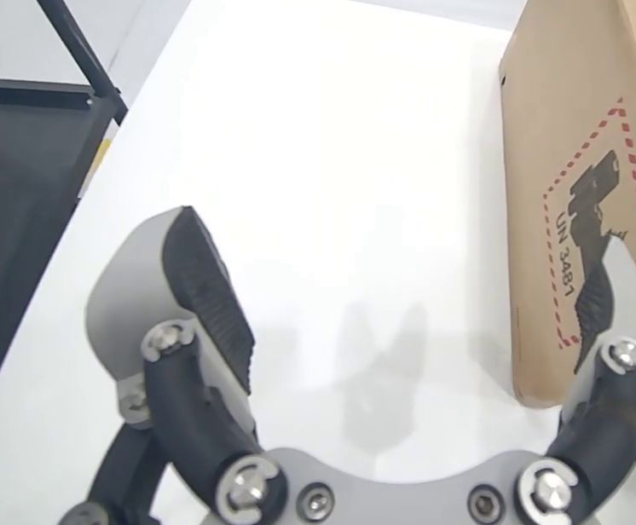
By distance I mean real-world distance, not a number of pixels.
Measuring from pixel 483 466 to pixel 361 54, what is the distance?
0.371m

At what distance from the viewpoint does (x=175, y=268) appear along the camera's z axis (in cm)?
10.0

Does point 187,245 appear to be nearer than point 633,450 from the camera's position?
No

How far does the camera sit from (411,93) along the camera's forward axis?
0.340 metres

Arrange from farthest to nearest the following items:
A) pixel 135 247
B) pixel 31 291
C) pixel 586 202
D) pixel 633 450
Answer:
pixel 31 291 → pixel 586 202 → pixel 135 247 → pixel 633 450

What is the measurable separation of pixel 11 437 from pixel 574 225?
32.5cm

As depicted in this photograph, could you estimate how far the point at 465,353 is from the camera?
0.261 m

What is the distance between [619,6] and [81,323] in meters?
0.346

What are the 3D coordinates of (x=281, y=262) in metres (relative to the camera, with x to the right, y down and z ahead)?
(-0.024, -0.001, 0.290)

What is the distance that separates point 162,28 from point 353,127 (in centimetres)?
115.9

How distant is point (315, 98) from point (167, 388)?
1.003 ft

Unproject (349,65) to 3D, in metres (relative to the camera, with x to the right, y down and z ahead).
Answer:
(0.026, -0.178, 0.353)

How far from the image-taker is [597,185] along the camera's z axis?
0.546ft

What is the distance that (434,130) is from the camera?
0.325 metres

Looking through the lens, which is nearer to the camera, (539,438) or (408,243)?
(539,438)

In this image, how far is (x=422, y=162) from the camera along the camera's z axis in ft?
1.032

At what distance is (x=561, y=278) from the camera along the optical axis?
19.5cm

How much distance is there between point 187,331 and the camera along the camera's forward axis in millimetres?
91

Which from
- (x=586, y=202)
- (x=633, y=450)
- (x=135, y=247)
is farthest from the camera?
(x=586, y=202)

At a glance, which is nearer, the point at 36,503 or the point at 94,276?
the point at 36,503

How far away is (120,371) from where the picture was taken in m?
0.096

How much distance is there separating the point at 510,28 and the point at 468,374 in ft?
4.538

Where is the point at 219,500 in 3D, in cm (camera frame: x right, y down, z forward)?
(-1.4, 3.4, 6.4)
